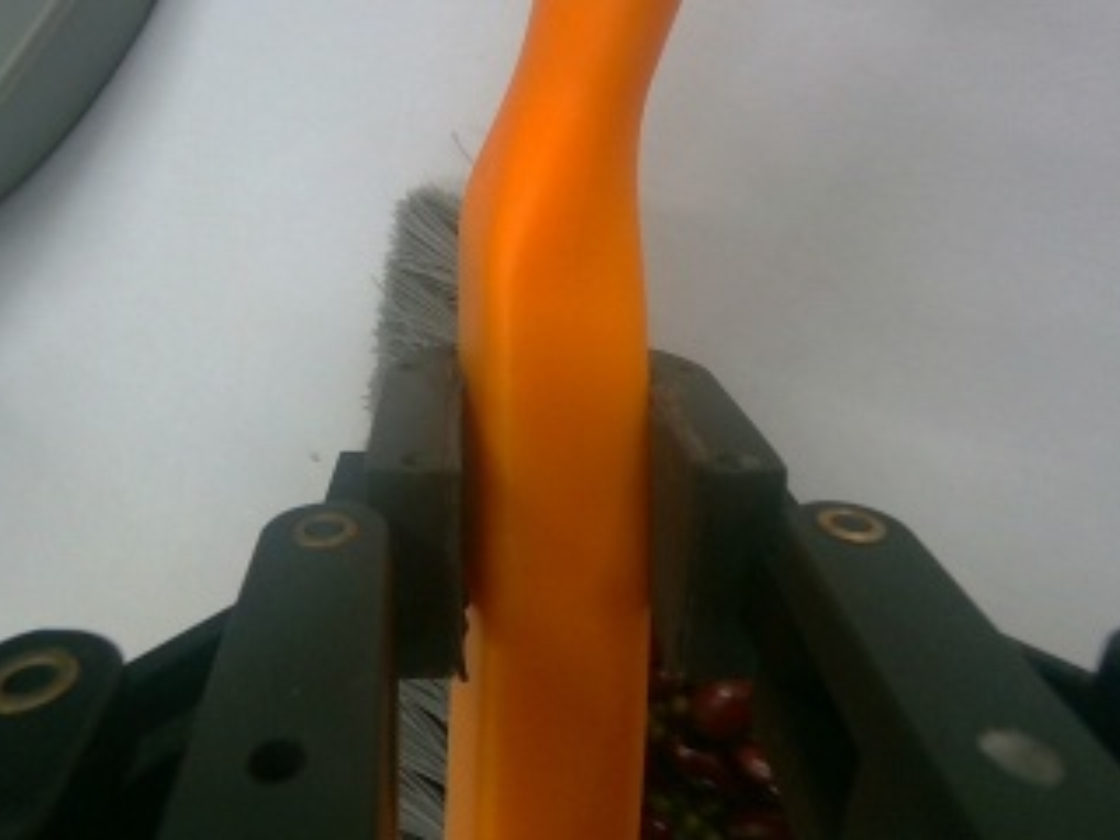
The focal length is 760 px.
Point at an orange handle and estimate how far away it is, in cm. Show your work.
Position in the image: (551, 701)
Edges: (470, 415), (645, 423)
Span in pixels = √((645 − 470)² + (423 − 415)²) = 175 px
True span ≈ 2.0 cm
Depth = focal length × true span / span in pixels = 760 × 2.0 / 175 = 8.7 cm
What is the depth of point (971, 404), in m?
0.113
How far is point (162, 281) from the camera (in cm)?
18.2
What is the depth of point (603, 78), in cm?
7.6
